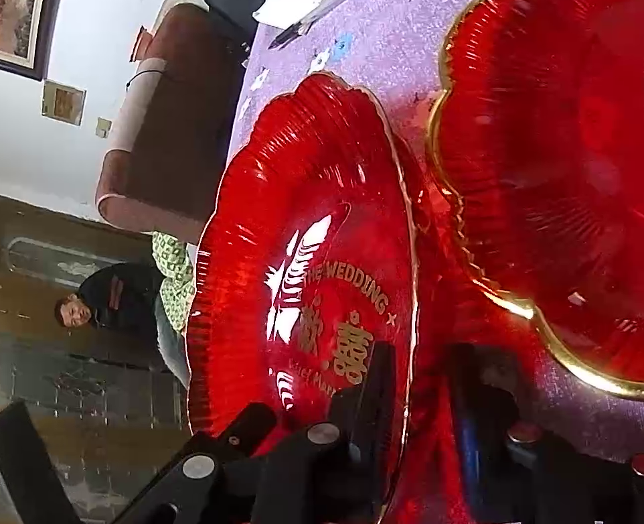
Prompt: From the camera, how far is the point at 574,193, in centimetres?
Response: Approximately 9.7 cm.

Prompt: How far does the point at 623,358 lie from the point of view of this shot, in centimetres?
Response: Approximately 6.3 cm.

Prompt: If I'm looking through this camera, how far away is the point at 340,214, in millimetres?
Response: Approximately 188 mm.

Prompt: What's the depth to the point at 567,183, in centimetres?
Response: Approximately 9.9 cm.

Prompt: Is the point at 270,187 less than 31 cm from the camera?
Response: Yes.

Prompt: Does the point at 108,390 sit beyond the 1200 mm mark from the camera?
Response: Yes.

